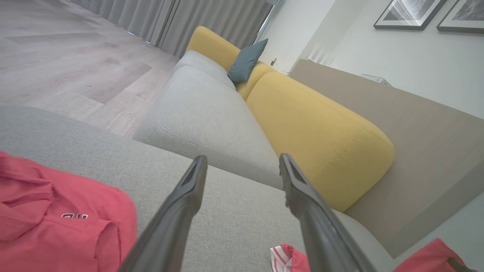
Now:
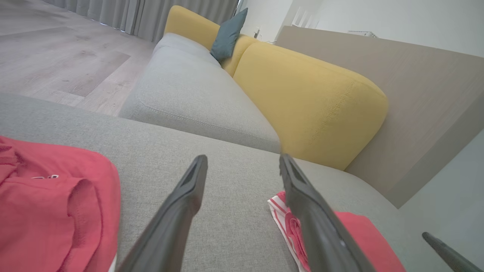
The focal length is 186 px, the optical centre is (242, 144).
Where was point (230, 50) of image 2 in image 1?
[247, 75]
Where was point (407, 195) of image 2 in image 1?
[406, 246]
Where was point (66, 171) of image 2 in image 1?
[94, 210]
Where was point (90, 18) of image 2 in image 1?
[120, 26]
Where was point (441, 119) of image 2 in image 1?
[444, 176]
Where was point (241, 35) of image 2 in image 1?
[258, 62]
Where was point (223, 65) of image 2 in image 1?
[238, 88]
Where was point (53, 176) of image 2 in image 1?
[84, 215]
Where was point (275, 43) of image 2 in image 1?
[290, 74]
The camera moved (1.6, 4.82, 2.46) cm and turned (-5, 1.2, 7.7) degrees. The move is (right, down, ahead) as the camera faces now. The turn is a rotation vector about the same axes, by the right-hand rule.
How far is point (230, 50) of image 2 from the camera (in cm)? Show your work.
Same point in image 1: (247, 75)
Lens distortion: small
With the camera's turn undone = (247, 75) rotated by (5, -1.2, -7.7) degrees = (232, 56)
Parallax in y = 56 - 50 = 6 px, too small to triangulate
Depth by eye ≈ 166.8 cm
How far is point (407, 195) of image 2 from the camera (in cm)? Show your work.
Same point in image 1: (406, 246)
Lens distortion: too large to triangulate
Depth by eye ≈ 79.6 cm
